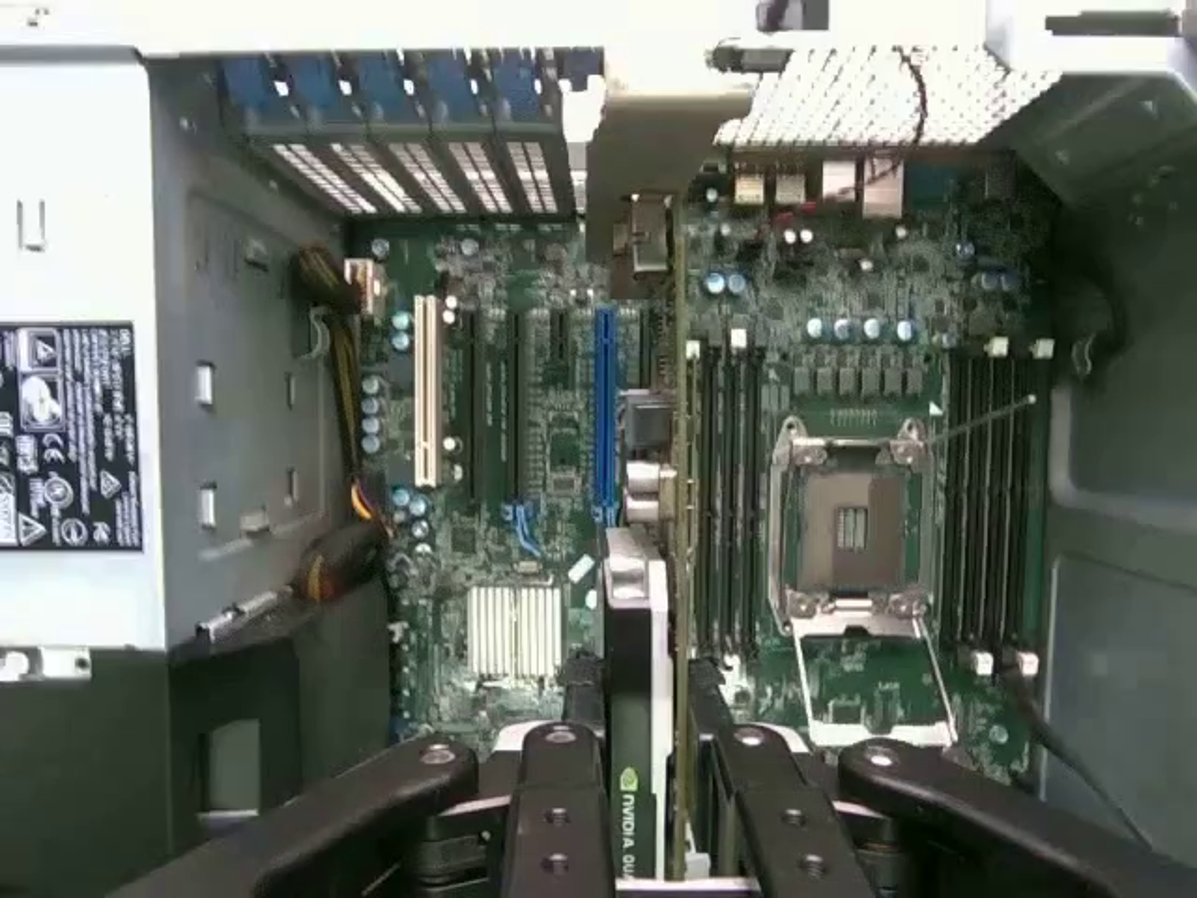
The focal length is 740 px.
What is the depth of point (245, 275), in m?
0.256
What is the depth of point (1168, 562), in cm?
27.2
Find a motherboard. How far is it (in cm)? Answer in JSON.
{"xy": [863, 317], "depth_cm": 34.2}
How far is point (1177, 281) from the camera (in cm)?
26.7
